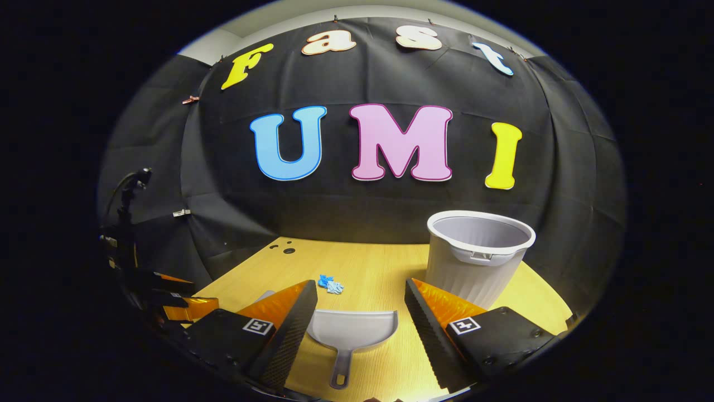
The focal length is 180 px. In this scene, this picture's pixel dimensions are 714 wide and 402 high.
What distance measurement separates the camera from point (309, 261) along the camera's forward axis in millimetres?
619

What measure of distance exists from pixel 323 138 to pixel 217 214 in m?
0.669

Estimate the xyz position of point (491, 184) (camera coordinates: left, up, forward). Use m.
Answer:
(-0.530, 0.094, 0.563)

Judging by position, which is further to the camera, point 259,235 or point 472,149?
point 259,235

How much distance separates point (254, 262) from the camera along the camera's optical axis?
0.577 meters

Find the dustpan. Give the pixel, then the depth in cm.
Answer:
(352, 335), 27.7 cm

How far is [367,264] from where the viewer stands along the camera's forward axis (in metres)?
0.594

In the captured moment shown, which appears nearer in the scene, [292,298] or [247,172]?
[292,298]

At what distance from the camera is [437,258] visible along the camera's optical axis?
28.7 centimetres

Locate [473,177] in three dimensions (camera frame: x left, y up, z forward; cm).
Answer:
(-44.2, 12.2, 57.5)

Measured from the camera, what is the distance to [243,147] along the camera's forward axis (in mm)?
644

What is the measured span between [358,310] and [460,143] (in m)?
0.685

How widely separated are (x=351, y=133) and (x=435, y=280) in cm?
57.4

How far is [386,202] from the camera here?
2.209ft

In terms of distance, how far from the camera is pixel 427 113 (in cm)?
52.5

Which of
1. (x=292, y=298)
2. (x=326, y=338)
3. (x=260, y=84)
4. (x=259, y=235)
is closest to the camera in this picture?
(x=292, y=298)

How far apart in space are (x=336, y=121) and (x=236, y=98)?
0.555m

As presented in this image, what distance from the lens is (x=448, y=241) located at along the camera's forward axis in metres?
0.238
